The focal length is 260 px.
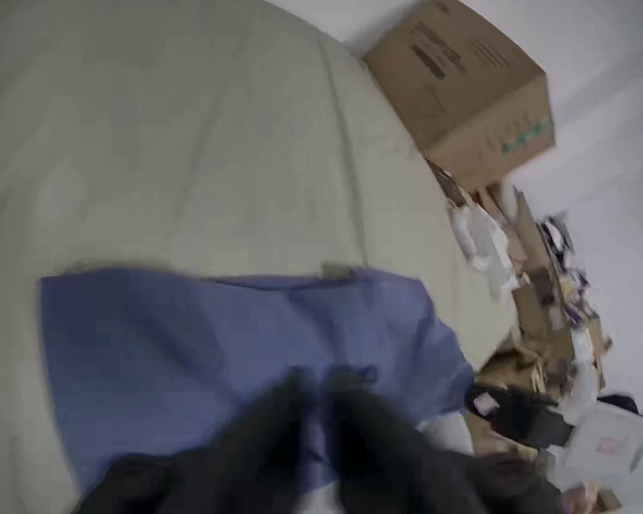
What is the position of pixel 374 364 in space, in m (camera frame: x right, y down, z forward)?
(0.054, 0.110, 0.251)

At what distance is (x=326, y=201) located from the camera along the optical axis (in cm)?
32.7

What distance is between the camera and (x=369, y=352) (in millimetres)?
251

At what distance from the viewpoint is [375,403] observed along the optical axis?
7.5 cm

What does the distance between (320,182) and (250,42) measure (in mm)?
351

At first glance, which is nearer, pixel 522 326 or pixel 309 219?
pixel 309 219

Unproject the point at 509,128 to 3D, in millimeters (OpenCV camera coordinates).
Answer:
(598, -410, 633)

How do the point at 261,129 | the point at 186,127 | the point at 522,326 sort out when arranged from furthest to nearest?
the point at 522,326 → the point at 261,129 → the point at 186,127

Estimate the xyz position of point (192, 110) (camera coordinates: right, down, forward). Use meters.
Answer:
(-0.143, -0.164, 0.241)

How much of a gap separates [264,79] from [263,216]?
27.3 centimetres

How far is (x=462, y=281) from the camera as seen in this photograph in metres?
0.573

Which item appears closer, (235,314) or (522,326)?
(235,314)

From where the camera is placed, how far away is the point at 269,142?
0.991 feet

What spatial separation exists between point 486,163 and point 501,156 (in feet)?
0.226

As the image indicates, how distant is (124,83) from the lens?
7.48 inches

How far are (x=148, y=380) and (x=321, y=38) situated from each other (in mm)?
1039

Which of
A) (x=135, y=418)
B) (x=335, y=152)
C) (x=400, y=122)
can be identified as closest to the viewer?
(x=135, y=418)

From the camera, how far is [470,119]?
63.8 cm

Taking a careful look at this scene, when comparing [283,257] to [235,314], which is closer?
[235,314]

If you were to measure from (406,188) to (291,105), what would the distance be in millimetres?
301

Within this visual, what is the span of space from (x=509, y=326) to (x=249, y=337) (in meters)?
1.001

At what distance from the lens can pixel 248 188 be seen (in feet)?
0.832

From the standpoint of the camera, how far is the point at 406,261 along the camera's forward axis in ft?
1.330
